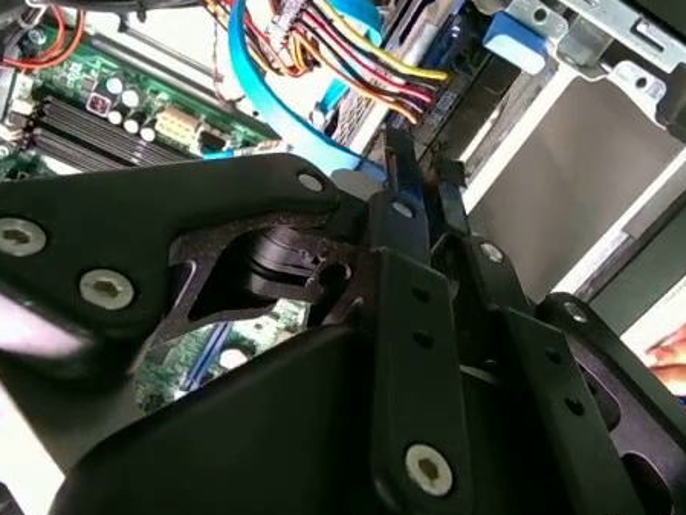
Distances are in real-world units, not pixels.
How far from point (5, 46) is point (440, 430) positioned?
0.28 metres

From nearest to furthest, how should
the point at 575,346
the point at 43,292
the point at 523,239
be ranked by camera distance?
the point at 43,292 → the point at 575,346 → the point at 523,239

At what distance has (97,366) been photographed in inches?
2.73

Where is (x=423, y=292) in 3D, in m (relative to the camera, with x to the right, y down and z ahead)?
(0.013, 0.005, 0.094)

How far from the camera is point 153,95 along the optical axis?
1.035ft

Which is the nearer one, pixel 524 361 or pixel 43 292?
pixel 43 292

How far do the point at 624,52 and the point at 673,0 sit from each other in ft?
0.08

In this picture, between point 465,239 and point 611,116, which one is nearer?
point 465,239

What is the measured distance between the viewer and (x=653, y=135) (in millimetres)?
196

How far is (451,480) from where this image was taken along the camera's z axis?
6.6cm

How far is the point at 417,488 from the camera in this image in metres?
0.06

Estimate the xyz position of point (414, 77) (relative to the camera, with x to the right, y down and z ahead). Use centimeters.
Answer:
(2.0, -5.0, 16.4)

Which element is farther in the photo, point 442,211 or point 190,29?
point 190,29

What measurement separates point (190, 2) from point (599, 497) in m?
0.25

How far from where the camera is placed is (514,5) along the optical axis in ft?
0.49

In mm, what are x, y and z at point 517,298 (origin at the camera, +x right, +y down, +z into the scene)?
(33, 8, 114)

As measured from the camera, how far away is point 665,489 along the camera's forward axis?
9.5cm

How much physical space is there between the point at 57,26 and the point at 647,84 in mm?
277

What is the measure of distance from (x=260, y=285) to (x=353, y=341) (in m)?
0.03

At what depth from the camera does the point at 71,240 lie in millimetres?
74

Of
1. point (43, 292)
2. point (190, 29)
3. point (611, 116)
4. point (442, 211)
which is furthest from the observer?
point (190, 29)

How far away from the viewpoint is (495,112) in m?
0.17

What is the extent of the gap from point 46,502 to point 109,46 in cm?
29.2
